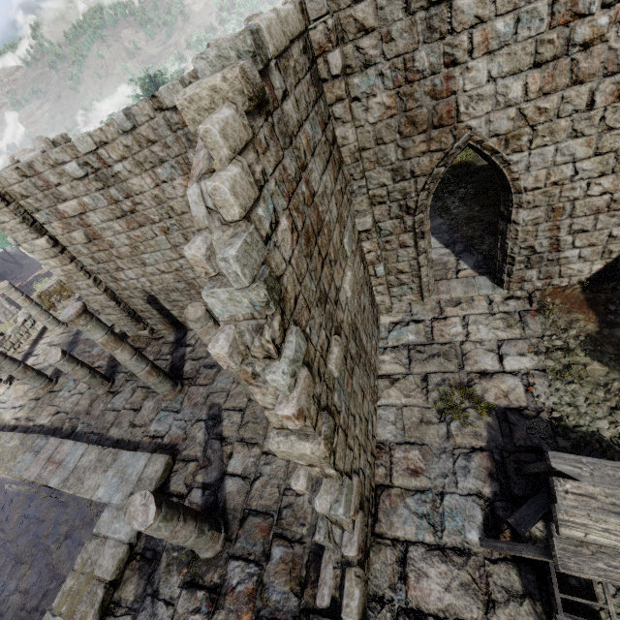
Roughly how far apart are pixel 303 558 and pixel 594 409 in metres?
6.03

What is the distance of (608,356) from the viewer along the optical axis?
243 inches

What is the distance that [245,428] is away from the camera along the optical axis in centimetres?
816

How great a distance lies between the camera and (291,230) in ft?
12.5

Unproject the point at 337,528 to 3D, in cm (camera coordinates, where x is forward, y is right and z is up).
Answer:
(496, 44, -350)

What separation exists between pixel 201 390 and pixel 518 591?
333 inches

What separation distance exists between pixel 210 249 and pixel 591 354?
7621 millimetres

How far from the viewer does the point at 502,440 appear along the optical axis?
5930 millimetres

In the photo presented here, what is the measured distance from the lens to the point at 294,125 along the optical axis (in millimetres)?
4098

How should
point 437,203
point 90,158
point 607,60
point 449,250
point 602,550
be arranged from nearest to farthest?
point 602,550
point 607,60
point 90,158
point 449,250
point 437,203

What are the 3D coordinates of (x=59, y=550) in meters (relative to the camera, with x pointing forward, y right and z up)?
(7.94, -6.42, -6.17)

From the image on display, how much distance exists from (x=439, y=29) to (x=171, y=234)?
765 centimetres

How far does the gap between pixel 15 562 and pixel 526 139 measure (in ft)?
50.2

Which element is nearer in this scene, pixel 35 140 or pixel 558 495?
pixel 558 495

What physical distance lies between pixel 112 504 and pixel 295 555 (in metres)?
4.94

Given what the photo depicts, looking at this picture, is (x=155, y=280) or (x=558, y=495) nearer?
(x=558, y=495)

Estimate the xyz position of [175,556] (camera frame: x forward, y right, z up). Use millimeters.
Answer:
(6566, -2842, -5222)

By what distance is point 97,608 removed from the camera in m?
6.12

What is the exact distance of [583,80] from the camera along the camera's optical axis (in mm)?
4793

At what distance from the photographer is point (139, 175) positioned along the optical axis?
25.6 ft

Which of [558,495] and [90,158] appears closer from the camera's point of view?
[558,495]

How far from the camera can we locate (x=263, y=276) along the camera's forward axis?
10.1ft

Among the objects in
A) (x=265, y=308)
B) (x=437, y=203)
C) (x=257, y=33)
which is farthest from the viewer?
(x=437, y=203)
